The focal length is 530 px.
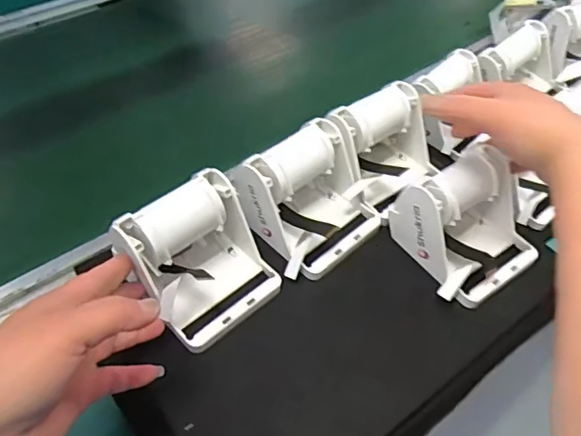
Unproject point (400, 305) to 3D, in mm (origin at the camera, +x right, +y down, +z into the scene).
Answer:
(86, 68, 412)

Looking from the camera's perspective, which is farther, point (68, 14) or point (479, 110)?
point (68, 14)

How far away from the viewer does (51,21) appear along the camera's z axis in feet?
2.65

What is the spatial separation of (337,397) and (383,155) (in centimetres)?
25.5

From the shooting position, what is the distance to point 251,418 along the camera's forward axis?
1.190 ft

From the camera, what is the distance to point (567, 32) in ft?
2.20

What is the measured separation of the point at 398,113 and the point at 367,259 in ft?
0.46

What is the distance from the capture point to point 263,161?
1.368ft

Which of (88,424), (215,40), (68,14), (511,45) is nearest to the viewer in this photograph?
(88,424)

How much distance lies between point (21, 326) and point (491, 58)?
0.58m

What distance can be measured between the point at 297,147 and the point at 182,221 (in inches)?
4.41

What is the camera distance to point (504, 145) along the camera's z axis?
37.5cm

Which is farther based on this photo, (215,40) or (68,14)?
(215,40)

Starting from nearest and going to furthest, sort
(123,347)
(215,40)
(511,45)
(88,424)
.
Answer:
(123,347) → (88,424) → (511,45) → (215,40)

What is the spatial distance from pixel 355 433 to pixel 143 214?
0.679ft

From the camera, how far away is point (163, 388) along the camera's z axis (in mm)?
367

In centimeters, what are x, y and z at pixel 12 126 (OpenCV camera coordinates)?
(-43.8, -14.4, 83.6)

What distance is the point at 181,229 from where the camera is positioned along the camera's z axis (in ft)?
1.26

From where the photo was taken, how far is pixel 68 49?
875 millimetres

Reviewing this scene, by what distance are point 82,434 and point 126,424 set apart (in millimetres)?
32

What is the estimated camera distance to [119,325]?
0.910ft

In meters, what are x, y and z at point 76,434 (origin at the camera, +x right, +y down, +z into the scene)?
(-0.159, 0.161, 0.395)

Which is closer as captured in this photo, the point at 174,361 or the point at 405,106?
the point at 174,361
